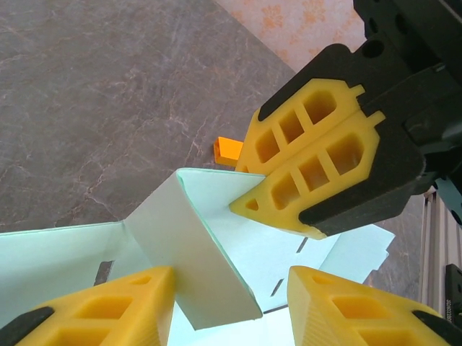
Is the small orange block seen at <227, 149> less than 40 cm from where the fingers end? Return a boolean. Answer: true
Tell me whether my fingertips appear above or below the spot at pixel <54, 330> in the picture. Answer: above
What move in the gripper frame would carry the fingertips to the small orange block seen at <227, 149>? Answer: 0.6 cm left / 5.4 cm down / 26.0 cm forward
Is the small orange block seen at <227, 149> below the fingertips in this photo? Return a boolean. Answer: false
